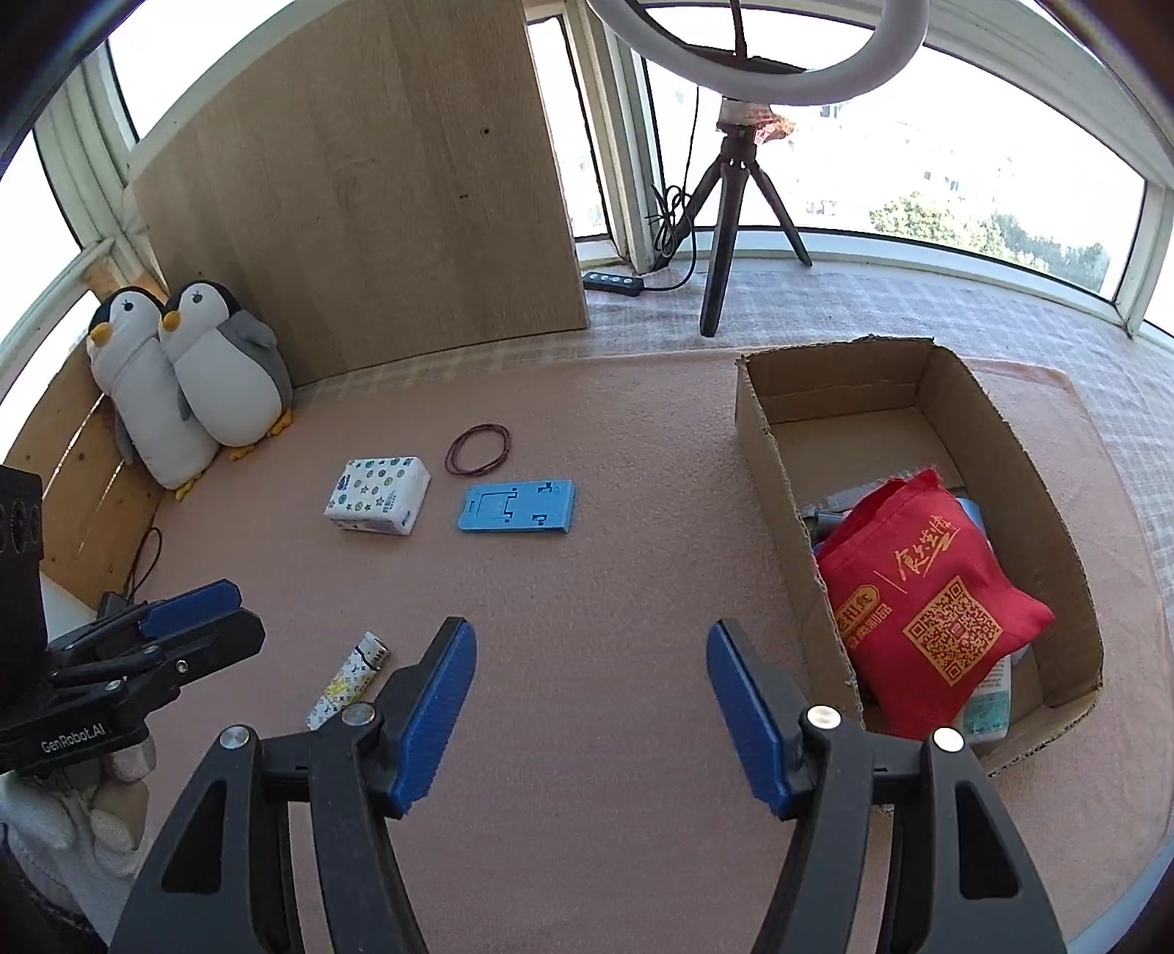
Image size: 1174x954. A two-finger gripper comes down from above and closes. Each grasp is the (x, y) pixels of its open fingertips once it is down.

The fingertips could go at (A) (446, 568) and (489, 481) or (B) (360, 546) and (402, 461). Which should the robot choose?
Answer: B

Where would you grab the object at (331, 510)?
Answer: [[394, 544], [434, 465]]

